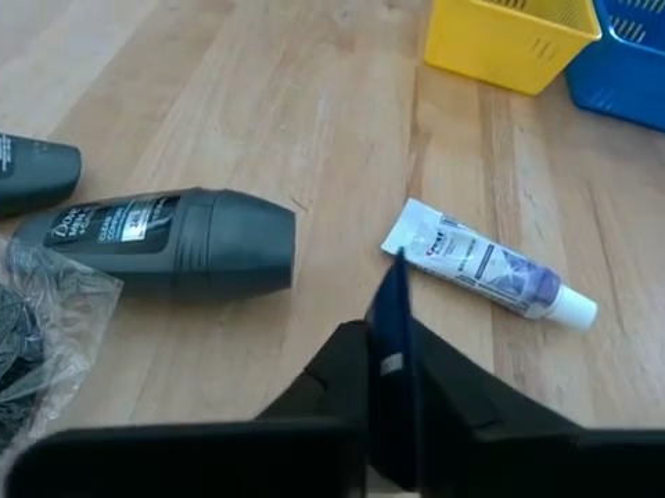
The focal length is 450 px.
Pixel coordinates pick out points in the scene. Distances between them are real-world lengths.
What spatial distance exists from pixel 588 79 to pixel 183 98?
0.28 meters

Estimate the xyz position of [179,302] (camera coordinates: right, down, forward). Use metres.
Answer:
(-0.064, 0.022, 0.187)

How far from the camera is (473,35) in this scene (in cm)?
29.8

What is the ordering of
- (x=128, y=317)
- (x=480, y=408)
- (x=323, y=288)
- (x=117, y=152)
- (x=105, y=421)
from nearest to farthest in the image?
(x=480, y=408) → (x=105, y=421) → (x=128, y=317) → (x=323, y=288) → (x=117, y=152)

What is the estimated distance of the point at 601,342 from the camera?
0.22 meters

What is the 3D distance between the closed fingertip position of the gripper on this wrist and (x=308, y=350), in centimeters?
8.2

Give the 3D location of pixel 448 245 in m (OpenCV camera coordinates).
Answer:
(0.055, -0.002, 0.215)

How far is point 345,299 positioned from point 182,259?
0.08 metres

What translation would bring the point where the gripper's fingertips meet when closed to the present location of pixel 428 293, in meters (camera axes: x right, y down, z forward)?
(0.034, 0.001, 0.104)

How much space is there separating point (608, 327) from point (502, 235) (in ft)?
0.23

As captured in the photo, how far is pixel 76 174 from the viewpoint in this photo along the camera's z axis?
200 millimetres

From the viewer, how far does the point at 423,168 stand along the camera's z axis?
26.6 cm

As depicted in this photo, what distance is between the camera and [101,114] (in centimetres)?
24.3

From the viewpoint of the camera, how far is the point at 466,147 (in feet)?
0.94

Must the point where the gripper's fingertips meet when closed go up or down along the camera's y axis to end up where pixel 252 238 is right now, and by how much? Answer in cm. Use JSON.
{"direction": "up", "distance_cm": 2.4}

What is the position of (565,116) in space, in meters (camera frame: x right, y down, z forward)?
(0.173, -0.098, 0.329)

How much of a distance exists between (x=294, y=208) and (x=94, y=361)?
0.11m

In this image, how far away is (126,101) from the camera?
25.2 centimetres

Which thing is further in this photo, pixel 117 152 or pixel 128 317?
pixel 117 152

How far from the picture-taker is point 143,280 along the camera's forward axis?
0.16 m

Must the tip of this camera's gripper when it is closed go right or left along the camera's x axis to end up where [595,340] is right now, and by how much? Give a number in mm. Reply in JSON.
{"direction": "right", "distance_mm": 117}

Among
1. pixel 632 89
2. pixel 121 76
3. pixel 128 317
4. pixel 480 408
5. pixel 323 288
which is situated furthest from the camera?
pixel 632 89

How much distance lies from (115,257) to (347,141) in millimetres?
153

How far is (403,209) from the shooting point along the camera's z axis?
23.1 centimetres

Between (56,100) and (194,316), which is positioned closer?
(194,316)

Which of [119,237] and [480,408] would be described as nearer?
[480,408]

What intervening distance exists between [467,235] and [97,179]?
18.1 cm
